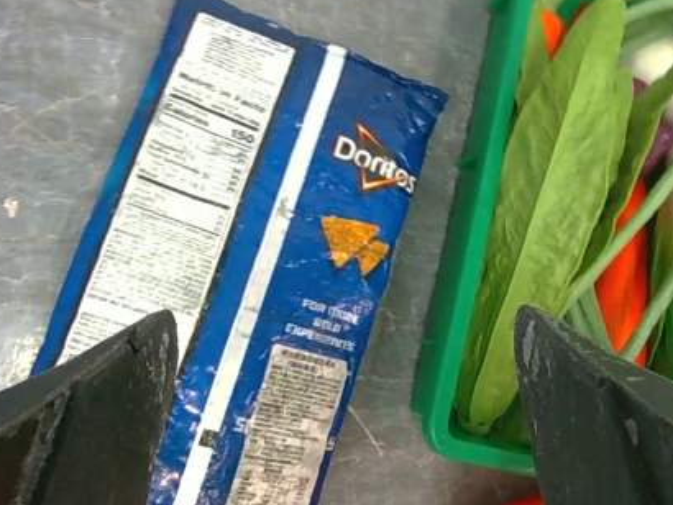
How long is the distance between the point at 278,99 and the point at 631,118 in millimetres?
213

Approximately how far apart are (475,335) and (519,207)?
0.084 m

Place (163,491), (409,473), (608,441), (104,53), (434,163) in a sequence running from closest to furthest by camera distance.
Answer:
1. (608,441)
2. (163,491)
3. (104,53)
4. (409,473)
5. (434,163)

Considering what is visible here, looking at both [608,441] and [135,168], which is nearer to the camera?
[608,441]

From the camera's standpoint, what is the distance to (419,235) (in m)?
0.434

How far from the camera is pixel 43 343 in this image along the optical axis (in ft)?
1.127

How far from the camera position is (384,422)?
0.411 meters

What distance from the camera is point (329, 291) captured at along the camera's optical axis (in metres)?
0.370

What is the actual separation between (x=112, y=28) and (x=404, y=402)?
295mm

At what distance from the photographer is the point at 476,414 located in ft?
1.306

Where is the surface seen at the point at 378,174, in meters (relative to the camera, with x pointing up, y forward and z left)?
(0.047, 0.390, -0.025)

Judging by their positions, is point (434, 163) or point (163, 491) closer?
point (163, 491)

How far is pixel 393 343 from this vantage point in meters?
0.419

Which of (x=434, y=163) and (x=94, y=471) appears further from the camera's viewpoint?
(x=434, y=163)

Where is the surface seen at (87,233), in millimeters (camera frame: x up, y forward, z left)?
(10, 355, 136)

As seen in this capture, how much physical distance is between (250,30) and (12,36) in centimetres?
13.6

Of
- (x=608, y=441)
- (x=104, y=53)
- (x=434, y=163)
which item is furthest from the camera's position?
(x=434, y=163)

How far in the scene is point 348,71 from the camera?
402mm

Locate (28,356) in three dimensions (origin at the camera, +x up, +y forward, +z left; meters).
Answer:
(-0.057, 0.355, 0.168)

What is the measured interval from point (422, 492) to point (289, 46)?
0.294 meters

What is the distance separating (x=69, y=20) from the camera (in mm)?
383

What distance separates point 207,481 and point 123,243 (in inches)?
5.35

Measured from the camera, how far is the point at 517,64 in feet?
1.298
